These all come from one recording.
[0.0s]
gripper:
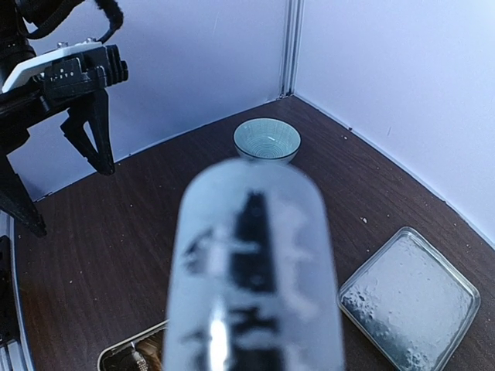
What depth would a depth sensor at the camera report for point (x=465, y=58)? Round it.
That's 0.30 metres.

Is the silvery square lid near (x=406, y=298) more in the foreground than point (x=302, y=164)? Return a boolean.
True

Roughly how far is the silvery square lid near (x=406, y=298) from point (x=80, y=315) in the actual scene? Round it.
Close to 0.44 metres.

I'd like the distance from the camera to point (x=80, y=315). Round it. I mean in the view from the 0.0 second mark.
About 0.26 metres.

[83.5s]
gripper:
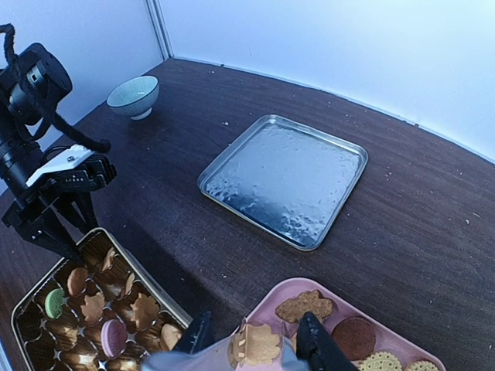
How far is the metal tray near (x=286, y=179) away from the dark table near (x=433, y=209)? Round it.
My estimate is 0.21 metres.

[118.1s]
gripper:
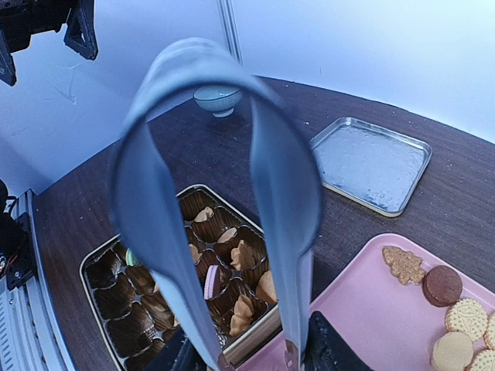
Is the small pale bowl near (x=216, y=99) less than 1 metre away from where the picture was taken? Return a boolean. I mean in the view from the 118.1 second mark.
True

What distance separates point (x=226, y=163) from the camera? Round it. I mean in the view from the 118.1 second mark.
That's 0.43 metres.

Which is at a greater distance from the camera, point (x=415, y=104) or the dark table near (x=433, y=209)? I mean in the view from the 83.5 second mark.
Point (x=415, y=104) is further away.

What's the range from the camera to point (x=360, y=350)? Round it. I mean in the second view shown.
Maybe 0.19 metres.

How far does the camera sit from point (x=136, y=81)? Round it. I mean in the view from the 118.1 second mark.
It's about 0.61 metres away.

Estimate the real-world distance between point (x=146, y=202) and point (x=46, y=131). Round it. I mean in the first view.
Just about 0.25 metres.

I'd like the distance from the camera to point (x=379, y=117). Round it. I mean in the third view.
0.48 metres.

